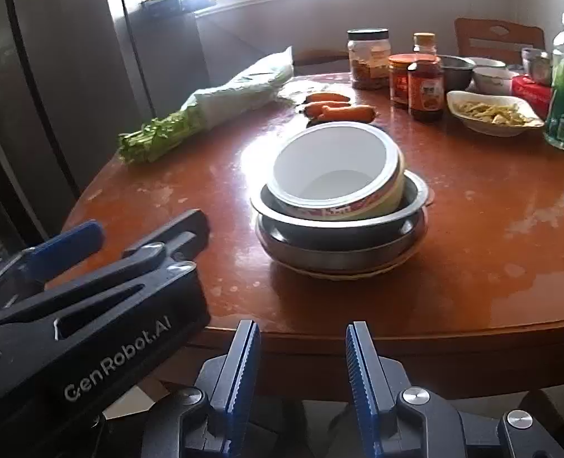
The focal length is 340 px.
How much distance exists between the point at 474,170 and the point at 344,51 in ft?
4.02

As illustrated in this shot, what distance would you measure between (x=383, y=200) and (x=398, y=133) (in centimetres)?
32.0

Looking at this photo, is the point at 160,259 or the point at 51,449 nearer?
the point at 51,449

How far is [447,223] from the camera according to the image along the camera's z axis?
322 mm

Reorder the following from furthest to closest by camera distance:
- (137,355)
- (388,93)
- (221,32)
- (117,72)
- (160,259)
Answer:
(221,32) > (117,72) > (388,93) > (160,259) > (137,355)

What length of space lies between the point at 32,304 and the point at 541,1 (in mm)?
1697

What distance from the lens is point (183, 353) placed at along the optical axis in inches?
11.96

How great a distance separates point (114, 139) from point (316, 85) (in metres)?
0.77

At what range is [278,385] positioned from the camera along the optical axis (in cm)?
30.4

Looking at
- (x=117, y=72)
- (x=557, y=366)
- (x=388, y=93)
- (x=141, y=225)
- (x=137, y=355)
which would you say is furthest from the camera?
(x=117, y=72)

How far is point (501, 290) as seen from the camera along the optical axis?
0.24 meters

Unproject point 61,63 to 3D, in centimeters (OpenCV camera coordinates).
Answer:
(-80.7, -59.9, 95.2)

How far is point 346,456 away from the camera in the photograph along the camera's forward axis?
0.36m

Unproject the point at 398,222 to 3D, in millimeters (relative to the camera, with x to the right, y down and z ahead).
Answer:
(81, -5, 231)

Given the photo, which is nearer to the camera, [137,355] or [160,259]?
[137,355]

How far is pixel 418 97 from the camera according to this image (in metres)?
0.51

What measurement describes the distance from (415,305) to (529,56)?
551 millimetres

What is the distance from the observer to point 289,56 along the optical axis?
74.4 cm

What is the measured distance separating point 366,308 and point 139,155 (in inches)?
19.40

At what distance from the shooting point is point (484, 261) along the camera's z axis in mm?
272

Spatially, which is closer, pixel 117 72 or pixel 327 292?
pixel 327 292

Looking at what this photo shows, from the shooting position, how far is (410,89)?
1.736 feet

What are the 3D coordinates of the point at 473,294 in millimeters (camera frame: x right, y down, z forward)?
(156, 53, 248)
